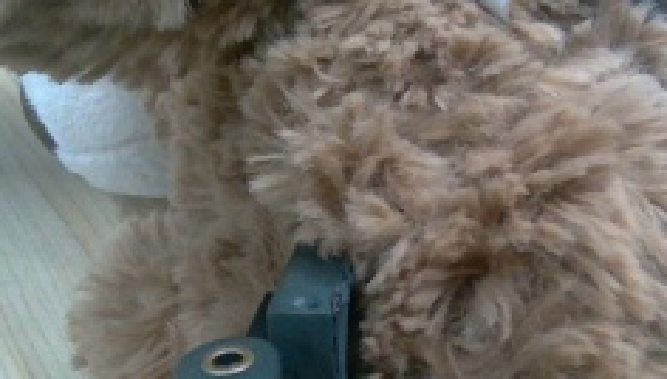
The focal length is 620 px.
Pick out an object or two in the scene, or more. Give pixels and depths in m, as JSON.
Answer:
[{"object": "brown plush toy", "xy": [487, 168], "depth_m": 0.079}]

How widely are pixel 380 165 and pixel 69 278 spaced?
0.141 metres

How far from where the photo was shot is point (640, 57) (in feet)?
0.284

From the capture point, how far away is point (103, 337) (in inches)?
5.18

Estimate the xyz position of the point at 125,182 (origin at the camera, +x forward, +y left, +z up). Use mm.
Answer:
(221, 70, 2)

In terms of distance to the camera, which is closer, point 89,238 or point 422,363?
point 422,363

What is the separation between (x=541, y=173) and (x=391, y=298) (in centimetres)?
2.5

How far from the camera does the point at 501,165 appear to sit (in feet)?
0.259

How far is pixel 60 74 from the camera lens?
0.140 meters

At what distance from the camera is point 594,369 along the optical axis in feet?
0.221

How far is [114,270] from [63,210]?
0.309 ft

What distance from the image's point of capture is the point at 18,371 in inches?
6.53

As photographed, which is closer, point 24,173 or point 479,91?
point 479,91

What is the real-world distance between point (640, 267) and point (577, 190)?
12 mm

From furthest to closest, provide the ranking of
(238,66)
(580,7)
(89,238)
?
1. (89,238)
2. (238,66)
3. (580,7)

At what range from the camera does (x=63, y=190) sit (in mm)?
227

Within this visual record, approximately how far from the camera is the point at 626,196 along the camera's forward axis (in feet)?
0.246

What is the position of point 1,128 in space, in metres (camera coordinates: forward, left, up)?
(0.252, 0.124, 0.022)
